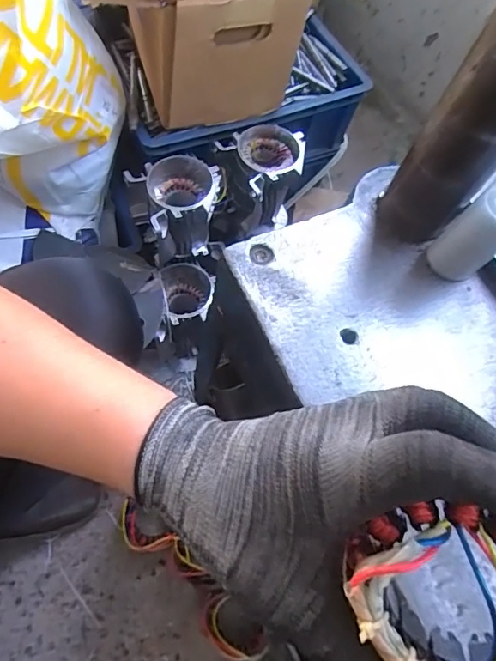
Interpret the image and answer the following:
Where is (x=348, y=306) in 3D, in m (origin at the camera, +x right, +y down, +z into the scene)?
(0.084, -0.025, 0.439)

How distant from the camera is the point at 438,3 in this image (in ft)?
3.296

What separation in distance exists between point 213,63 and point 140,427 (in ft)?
1.706

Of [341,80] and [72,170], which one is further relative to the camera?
[341,80]

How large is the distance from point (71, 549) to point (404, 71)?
1172 millimetres

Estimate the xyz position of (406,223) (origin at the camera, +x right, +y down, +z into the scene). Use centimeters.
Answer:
(14.3, -10.2, 46.5)

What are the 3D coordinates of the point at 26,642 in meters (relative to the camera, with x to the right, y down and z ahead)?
(-0.294, 0.397, 0.688)

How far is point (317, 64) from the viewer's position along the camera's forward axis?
806mm

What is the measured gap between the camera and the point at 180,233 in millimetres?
718

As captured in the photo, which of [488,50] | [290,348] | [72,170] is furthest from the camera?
[72,170]

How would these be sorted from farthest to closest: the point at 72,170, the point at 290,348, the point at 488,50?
the point at 72,170
the point at 290,348
the point at 488,50

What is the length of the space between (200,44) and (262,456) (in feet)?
1.725

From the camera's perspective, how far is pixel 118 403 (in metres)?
0.280

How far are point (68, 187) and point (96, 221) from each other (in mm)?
92

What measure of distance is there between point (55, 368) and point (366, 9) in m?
1.255

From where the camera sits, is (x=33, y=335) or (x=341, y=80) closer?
(x=33, y=335)

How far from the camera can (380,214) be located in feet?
1.572

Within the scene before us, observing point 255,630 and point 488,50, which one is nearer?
point 488,50

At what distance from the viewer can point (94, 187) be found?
0.727m

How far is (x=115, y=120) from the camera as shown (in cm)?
64.8

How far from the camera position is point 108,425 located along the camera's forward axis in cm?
27.1

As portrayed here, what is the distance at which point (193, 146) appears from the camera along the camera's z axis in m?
0.709

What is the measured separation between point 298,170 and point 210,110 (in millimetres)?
157
